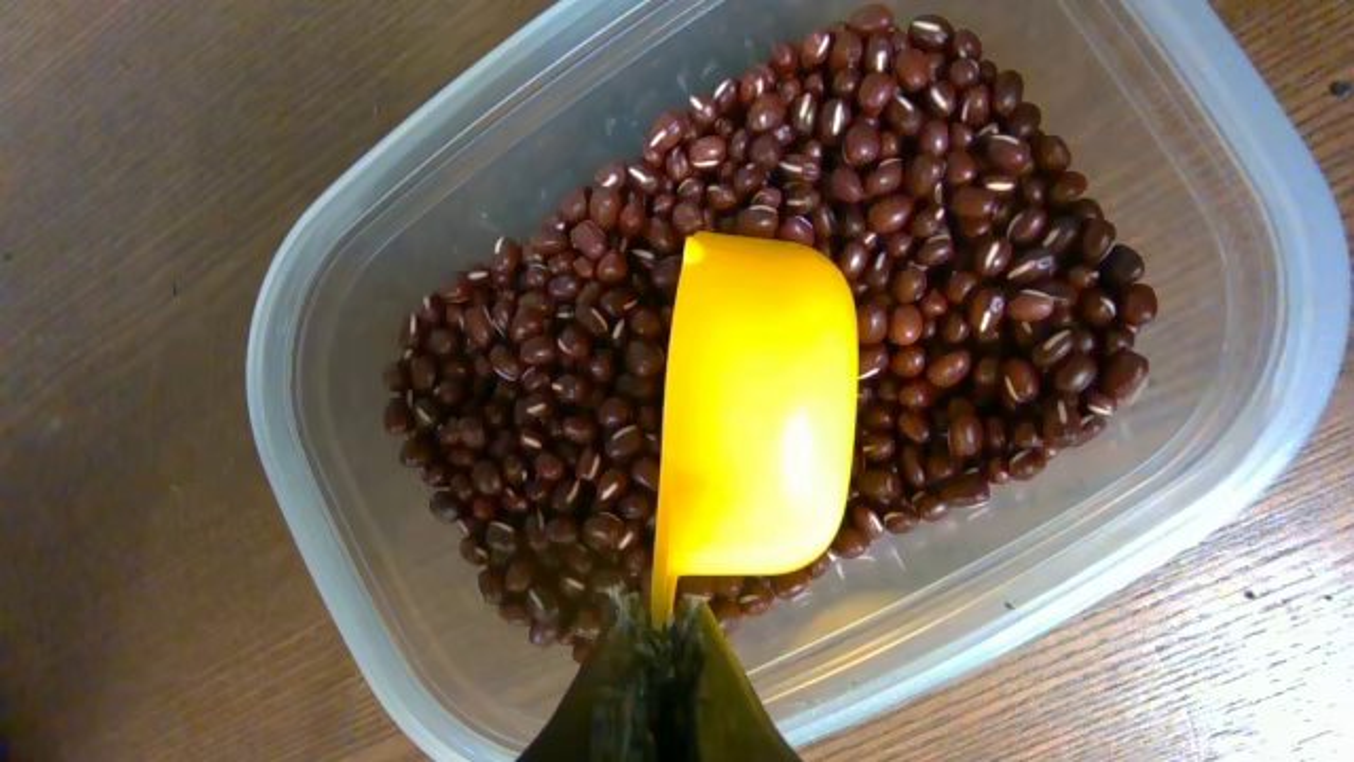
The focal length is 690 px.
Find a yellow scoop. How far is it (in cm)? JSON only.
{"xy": [764, 356], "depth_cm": 10.1}
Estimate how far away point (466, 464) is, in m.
0.140
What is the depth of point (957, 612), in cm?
9.9
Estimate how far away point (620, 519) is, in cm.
13.4
